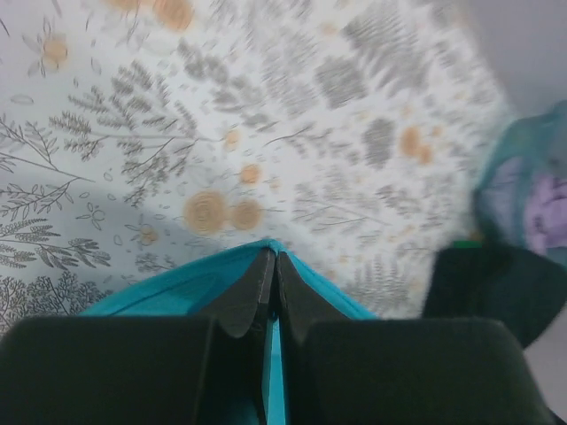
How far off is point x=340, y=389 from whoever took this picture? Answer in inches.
1.1 in
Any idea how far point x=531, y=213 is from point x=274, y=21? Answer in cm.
54.4 cm
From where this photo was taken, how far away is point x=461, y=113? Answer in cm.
49.9 cm
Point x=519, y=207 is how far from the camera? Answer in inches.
21.6 in
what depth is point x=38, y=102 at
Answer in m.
0.224 m
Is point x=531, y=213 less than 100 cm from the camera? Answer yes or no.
yes
